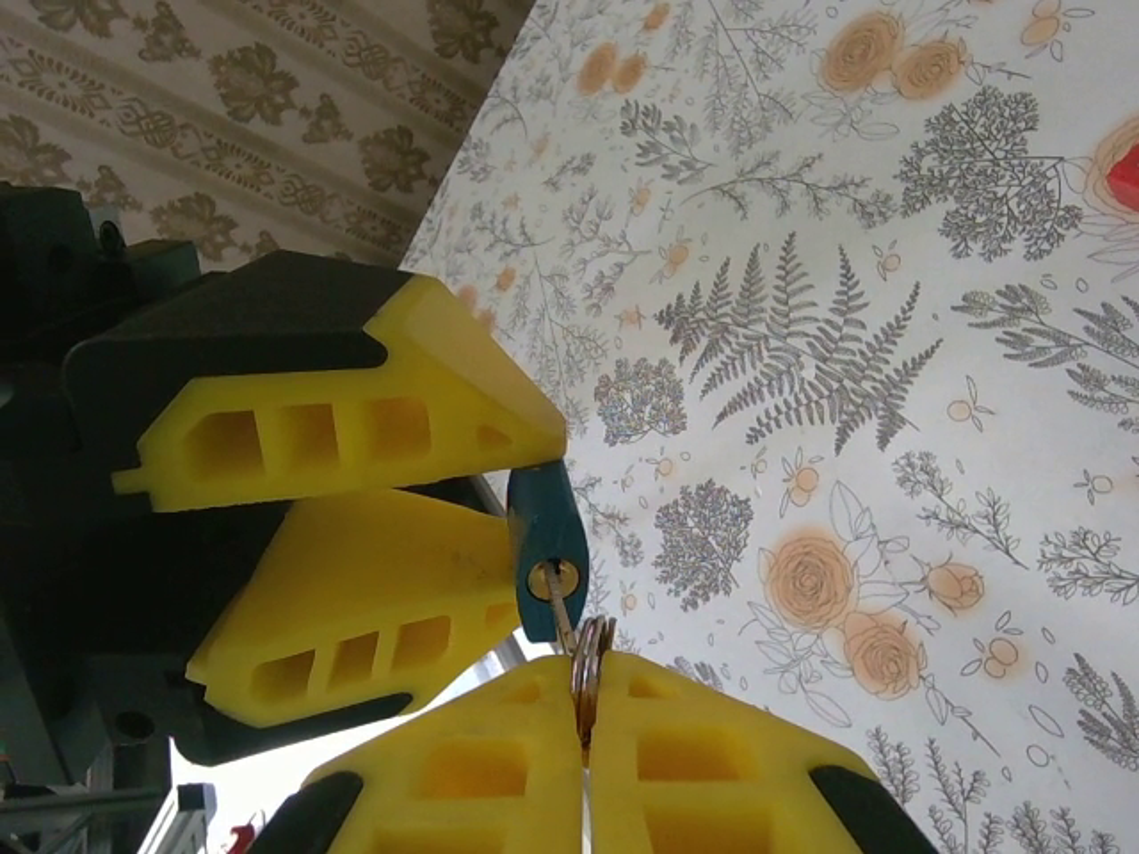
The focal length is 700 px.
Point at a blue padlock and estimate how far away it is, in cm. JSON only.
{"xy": [547, 532], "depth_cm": 10.5}
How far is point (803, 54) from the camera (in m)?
0.359
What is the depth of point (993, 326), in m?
0.261
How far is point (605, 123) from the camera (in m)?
0.471
